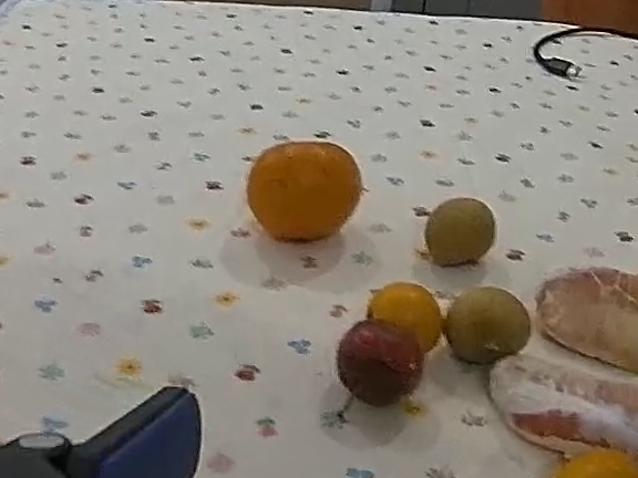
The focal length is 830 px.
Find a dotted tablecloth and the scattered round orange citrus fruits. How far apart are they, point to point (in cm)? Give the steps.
Dotted tablecloth: at (3, 218), depth ≈ 30.0 cm
Scattered round orange citrus fruits: at (302, 190), depth ≈ 30.2 cm
Gap across the image ≈ 12.5 cm
Depth gap = 30.2 − 30.0 = 0.2 cm
Distance = √(gap across the image² + depth gap²) = √(12.5² + 0.2²) = 12.5 cm
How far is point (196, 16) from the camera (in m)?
0.543
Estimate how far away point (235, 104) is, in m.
0.422
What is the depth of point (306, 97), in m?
0.442
